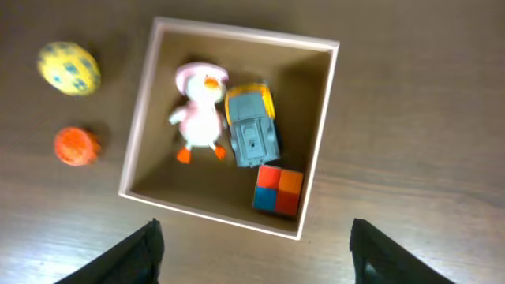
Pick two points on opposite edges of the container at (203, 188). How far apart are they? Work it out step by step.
True size ~ 19.4 cm
Edge pixels: (209, 219), (247, 28)
Size in the image = sqrt((247 - 209)**2 + (219 - 28)**2) = 195 px
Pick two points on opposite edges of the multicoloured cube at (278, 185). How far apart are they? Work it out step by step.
True size ~ 4.9 cm
Edge pixels: (274, 212), (282, 169)
Size in the image = sqrt((282 - 274)**2 + (212 - 169)**2) = 44 px
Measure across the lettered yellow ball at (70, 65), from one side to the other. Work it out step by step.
True size ~ 6.4 cm
Edge pixels: (56, 88), (82, 48)
Size in the image = sqrt((82 - 56)**2 + (88 - 48)**2) = 48 px
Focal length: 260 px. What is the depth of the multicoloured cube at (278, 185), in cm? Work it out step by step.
Depth = focal length * true size / size in the image = 260 * 4.9 / 44 = 29.0 cm
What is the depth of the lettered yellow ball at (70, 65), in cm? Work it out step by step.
Depth = focal length * true size / size in the image = 260 * 6.4 / 48 = 34.7 cm
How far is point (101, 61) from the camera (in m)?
0.39
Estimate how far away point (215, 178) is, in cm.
35.3
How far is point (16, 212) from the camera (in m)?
0.40
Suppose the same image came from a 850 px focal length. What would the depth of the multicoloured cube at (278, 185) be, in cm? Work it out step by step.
Depth = focal length * true size / size in the image = 850 * 4.9 / 44 = 94.7 cm
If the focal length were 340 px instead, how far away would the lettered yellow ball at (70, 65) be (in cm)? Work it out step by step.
Depth = focal length * true size / size in the image = 340 * 6.4 / 48 = 45.3 cm
